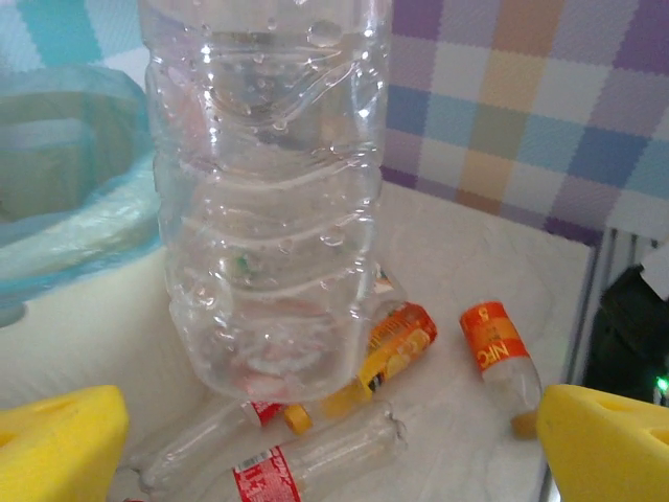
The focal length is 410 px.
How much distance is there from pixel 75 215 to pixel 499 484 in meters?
0.434

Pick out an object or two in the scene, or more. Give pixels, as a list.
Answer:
- clear bottle (272,209)

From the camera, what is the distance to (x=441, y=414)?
45.5 cm

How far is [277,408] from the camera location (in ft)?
1.415

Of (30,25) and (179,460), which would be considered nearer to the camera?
(179,460)

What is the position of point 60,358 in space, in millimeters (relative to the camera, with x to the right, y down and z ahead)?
(-187, 74, 282)

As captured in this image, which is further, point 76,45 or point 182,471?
point 76,45

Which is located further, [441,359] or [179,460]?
[441,359]

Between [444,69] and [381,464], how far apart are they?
2.066 ft

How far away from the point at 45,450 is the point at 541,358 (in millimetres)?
552

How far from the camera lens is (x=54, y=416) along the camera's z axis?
74 mm

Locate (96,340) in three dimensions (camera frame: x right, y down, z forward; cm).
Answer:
(-16.7, 6.3, 29.3)

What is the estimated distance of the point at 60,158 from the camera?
42.1 cm

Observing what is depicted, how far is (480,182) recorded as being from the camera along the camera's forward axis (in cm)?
79.2

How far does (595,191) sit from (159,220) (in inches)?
27.51

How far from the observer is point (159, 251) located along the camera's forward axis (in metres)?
0.308

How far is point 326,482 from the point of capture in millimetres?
401

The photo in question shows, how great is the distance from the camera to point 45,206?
43.4 centimetres
